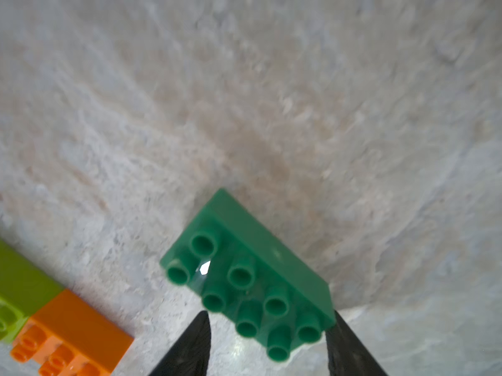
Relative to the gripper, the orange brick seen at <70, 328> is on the left.
